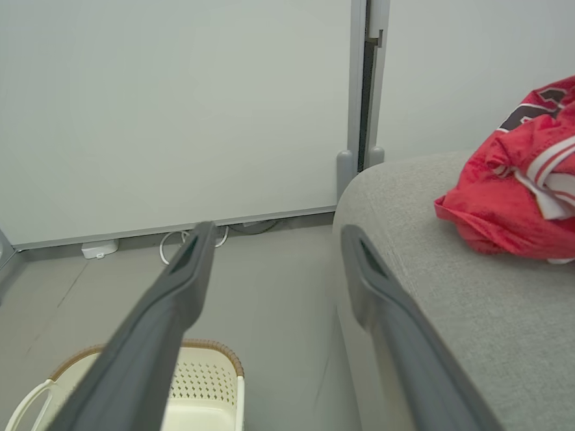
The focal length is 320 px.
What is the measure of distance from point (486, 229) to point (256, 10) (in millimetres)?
573

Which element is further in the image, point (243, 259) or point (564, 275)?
point (243, 259)

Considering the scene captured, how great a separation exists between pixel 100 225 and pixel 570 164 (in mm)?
948

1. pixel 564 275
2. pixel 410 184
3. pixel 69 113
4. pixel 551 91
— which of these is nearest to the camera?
pixel 564 275

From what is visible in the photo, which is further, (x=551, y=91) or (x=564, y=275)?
(x=551, y=91)

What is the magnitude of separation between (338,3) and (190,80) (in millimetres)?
335

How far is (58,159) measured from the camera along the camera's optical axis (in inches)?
28.66

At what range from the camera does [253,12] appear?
60.6cm

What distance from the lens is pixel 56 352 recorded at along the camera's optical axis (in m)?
0.652

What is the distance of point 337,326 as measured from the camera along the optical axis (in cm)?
66.6

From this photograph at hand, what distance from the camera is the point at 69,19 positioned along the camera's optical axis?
0.576 meters

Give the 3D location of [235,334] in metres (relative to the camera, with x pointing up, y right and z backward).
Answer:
(-0.252, -0.111, -0.667)

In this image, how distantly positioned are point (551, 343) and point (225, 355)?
384mm

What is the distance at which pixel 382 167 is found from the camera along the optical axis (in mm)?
494

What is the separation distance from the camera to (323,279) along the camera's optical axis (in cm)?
77.5

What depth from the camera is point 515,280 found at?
0.884ft

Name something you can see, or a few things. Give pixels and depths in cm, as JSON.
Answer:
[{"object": "clothing", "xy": [517, 206], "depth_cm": 26.3}]

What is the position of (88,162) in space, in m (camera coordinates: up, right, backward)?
(0.127, -0.477, -0.741)
